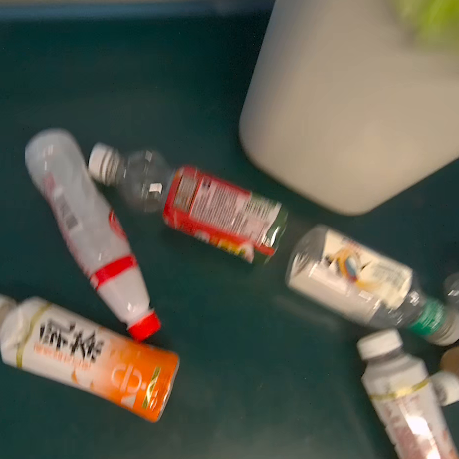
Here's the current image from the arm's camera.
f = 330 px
Question: If the right half of the photo were blacked out, could you still see the white red-capped bottle at (90,227)?
Answer: yes

Question: If a gradient fades the image to black at its top edge, which of the white red-capped bottle at (90,227) or the orange-and-white bottle at (51,343) would be dimmed more?
Answer: the white red-capped bottle

